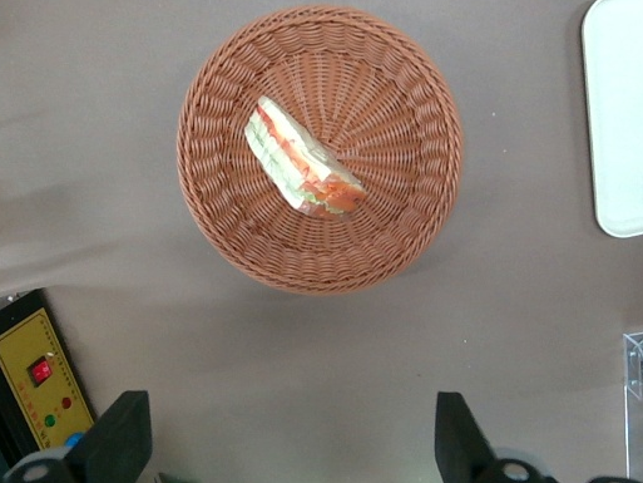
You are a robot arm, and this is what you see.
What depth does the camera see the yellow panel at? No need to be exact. About 563 millimetres.
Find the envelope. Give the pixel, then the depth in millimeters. No envelope in this image.
